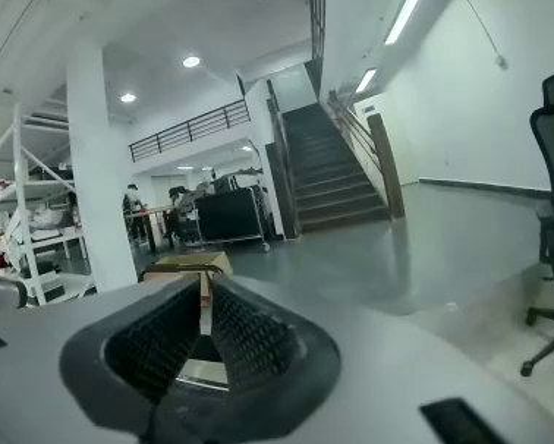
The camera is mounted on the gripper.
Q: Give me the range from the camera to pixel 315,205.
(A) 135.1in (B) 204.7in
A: A
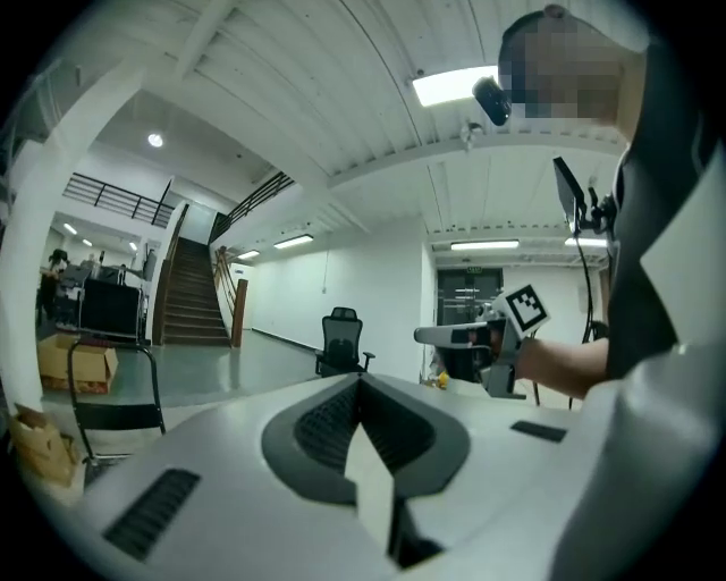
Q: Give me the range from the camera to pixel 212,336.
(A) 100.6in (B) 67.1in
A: A
